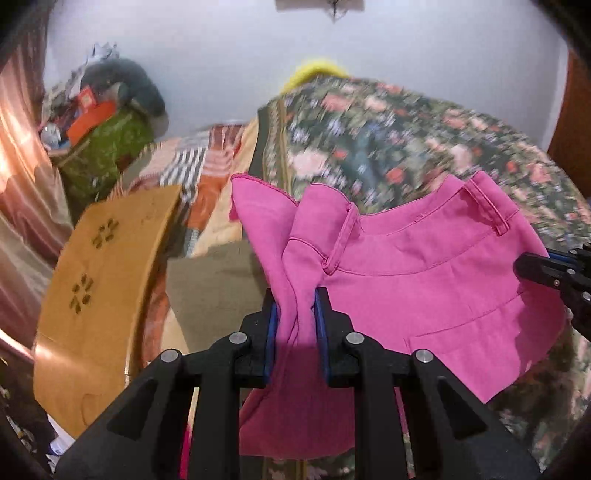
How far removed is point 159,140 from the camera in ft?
3.65

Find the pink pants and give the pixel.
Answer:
[425,295]

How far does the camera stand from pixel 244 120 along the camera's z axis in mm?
1090

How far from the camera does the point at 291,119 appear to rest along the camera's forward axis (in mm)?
340

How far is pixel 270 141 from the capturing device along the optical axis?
0.33 meters

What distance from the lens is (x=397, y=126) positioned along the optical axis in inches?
11.69

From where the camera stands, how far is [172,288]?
195 millimetres

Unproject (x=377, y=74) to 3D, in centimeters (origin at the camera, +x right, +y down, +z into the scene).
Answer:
(41.4, -83.9, 89.0)

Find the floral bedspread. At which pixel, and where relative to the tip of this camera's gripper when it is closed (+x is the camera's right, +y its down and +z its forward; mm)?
(406,147), offset (163, -167, 158)

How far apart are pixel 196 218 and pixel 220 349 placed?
0.41 m

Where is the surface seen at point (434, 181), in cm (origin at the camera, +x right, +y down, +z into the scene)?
(20.1, -8.2, 28.1)

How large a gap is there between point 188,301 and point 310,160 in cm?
23.1

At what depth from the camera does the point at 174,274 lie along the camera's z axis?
0.21 m

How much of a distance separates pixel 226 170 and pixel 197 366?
497 millimetres

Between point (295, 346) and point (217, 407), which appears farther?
point (295, 346)

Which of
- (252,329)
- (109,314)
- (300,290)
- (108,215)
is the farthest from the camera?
(108,215)

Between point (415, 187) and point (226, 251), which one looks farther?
point (415, 187)

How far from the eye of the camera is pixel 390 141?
0.970ft

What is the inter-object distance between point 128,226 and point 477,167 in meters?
0.61

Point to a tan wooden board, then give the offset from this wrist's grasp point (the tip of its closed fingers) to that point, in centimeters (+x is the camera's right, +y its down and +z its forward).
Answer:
[107, 295], offset (-27.8, 5.1, 10.9)
